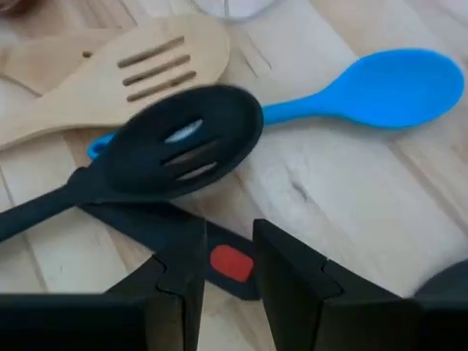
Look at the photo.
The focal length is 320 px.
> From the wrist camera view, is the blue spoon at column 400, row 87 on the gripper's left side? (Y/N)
N
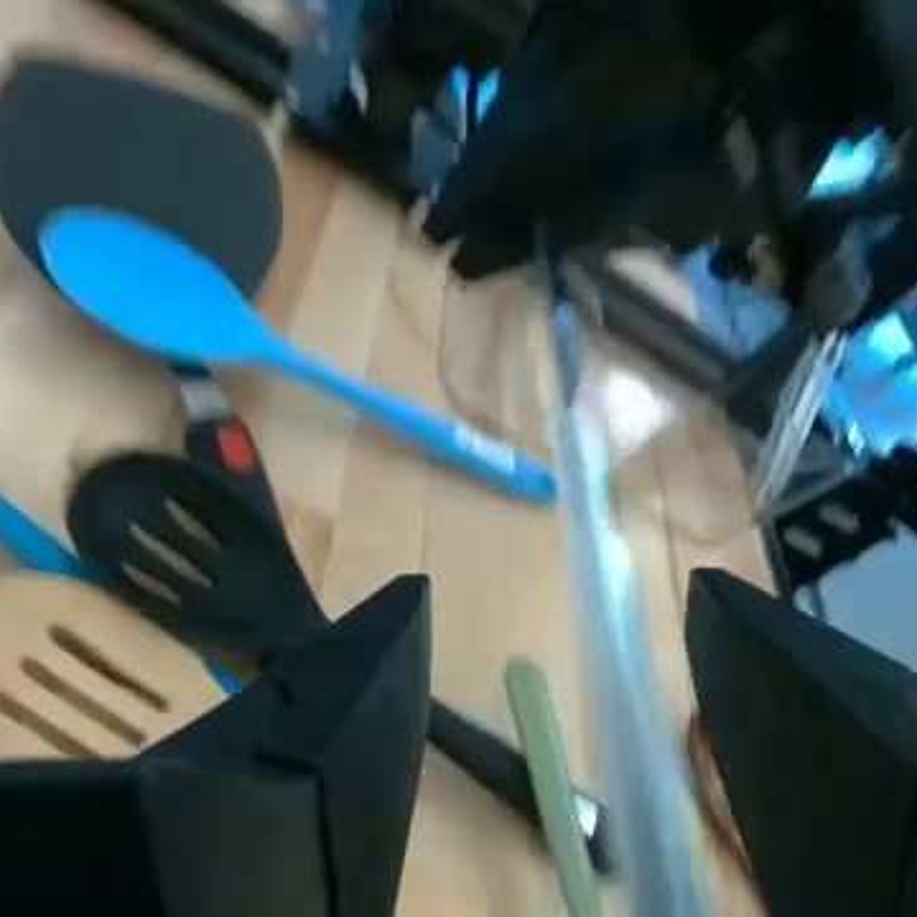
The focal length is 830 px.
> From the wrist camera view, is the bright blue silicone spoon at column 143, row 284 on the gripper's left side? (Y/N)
Y
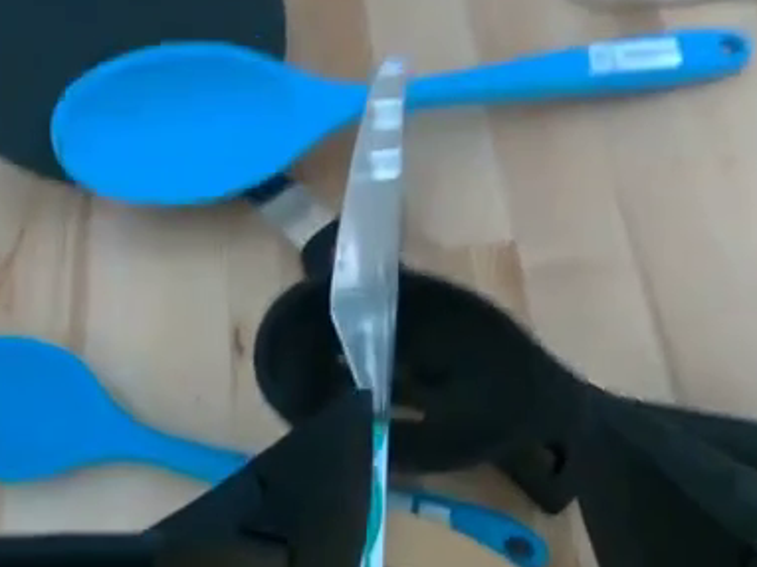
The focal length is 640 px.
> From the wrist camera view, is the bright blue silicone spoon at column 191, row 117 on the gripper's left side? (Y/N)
Y
